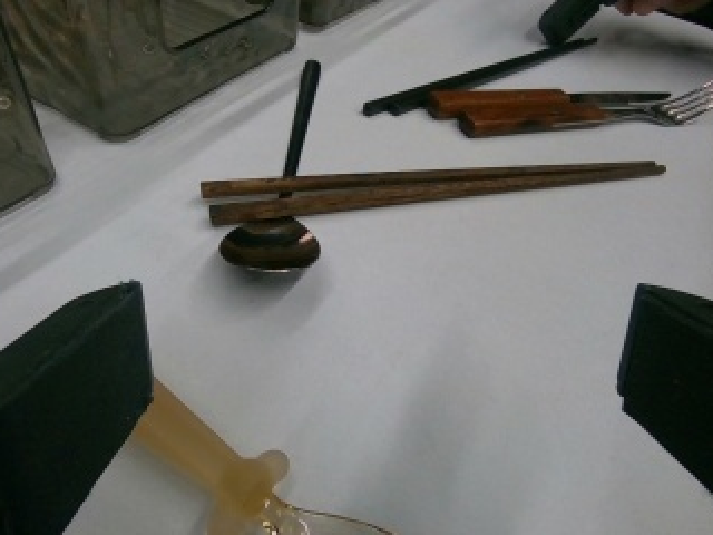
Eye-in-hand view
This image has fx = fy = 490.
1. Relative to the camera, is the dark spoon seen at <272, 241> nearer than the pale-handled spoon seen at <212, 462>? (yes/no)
No
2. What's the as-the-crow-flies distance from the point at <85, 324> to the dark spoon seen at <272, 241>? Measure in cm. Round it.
11cm
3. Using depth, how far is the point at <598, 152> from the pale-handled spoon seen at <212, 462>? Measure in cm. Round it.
26cm
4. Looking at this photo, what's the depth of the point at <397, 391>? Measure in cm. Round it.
16cm
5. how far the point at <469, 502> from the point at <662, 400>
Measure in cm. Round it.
8cm
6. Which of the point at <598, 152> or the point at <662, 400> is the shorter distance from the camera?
The point at <662, 400>
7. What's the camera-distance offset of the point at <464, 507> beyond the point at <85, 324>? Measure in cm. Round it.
7cm
